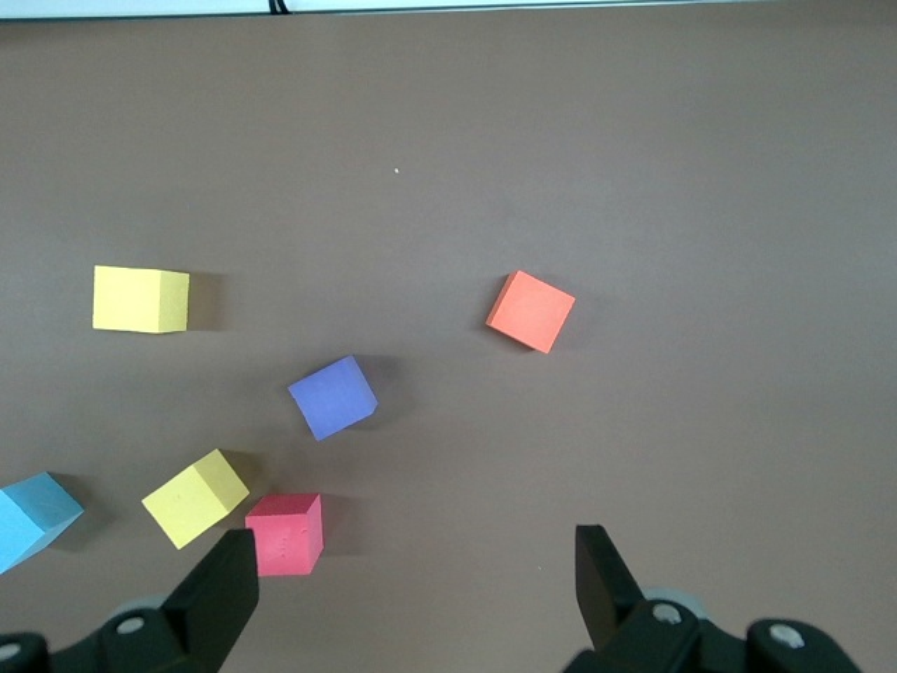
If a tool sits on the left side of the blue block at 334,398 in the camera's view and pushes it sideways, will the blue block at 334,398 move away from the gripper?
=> no
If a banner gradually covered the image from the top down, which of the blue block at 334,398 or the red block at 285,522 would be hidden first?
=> the blue block
